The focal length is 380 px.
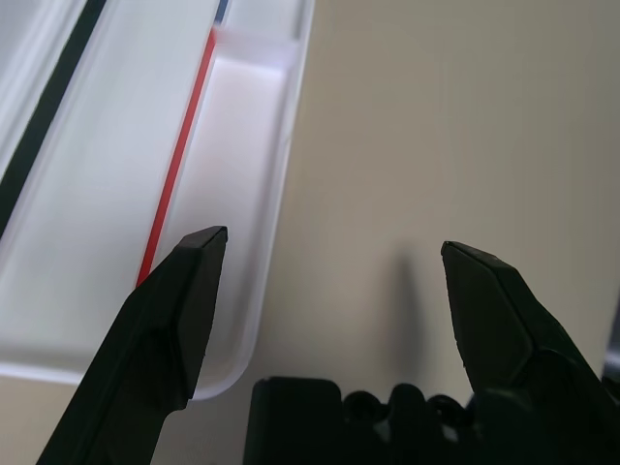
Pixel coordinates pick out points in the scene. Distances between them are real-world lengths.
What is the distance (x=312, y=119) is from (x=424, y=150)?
50mm

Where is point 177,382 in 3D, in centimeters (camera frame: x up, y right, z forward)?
(-3.3, -2.9, 8.4)

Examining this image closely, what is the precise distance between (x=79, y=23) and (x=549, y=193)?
0.208m

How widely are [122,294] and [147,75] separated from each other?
89 millimetres

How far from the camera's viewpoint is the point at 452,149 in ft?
0.548

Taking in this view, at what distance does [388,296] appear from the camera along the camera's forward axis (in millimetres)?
139

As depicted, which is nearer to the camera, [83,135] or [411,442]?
[411,442]

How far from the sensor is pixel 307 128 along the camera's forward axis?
0.161 metres

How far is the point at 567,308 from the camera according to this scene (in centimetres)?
14.8

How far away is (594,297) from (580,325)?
0.014 m

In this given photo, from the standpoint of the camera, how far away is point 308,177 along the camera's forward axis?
0.152 meters

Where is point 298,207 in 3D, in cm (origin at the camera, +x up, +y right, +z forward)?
(1.0, -0.4, 14.7)

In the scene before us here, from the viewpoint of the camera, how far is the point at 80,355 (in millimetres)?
116

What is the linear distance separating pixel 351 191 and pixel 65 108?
0.112 meters

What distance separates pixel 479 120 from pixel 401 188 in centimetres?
5.7

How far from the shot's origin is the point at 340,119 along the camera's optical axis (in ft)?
0.539

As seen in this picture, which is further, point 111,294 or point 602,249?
point 602,249

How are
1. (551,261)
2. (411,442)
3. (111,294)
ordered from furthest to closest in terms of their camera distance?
(551,261), (111,294), (411,442)

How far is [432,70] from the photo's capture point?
0.600 feet

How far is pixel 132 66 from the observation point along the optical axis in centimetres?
15.4

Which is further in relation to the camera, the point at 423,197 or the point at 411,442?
the point at 423,197

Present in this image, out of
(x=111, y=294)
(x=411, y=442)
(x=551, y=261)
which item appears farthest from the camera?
(x=551, y=261)

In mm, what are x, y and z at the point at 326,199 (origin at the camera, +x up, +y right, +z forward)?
(13, 7, 149)
